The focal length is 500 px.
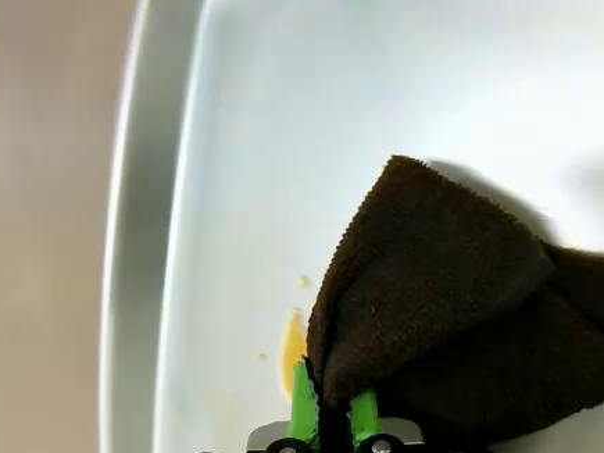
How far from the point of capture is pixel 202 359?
225 millimetres

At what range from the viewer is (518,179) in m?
0.151

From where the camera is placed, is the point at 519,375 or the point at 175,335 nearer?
the point at 519,375

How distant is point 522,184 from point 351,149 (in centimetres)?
6.3

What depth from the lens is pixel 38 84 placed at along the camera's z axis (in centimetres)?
30.7

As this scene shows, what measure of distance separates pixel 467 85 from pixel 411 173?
0.150 ft

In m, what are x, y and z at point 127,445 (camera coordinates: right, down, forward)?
(-0.091, 0.112, 0.235)

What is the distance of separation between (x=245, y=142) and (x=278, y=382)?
0.329ft

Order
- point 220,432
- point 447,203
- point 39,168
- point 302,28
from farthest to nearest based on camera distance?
point 39,168 > point 220,432 > point 302,28 > point 447,203

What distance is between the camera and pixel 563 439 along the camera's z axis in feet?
0.467

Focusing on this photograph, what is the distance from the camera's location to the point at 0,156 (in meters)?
0.342

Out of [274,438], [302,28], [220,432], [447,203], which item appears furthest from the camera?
[220,432]

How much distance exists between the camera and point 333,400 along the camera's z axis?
0.391 ft

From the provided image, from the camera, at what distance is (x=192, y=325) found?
0.746 feet

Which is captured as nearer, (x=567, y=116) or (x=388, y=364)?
(x=388, y=364)

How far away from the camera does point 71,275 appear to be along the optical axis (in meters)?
0.285

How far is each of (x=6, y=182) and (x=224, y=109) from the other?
0.226m

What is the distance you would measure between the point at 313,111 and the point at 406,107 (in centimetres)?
3.8

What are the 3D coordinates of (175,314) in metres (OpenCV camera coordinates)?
(-0.060, 0.041, 0.232)

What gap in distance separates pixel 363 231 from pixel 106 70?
0.658 ft

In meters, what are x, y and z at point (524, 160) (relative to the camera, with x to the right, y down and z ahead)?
(0.070, -0.021, 0.149)

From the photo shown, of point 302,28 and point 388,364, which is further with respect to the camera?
point 302,28

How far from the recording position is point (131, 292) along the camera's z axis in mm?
226
